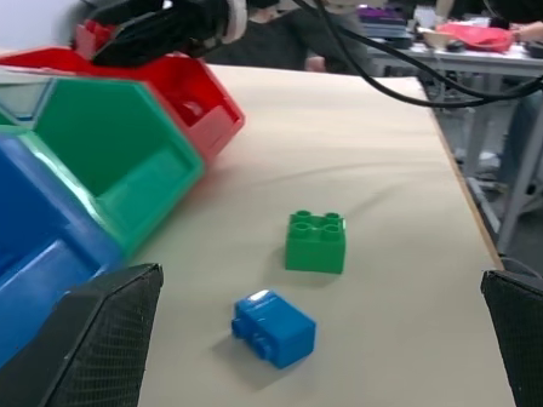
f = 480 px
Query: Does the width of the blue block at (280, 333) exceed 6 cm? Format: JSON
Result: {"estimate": false}
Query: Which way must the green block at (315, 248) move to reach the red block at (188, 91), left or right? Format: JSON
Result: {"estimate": "left"}
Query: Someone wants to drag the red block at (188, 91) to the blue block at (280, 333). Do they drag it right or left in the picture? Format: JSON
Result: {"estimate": "right"}
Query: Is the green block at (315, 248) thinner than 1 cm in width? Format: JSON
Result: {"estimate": false}
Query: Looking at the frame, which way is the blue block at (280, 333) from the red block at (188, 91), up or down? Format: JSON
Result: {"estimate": "down"}
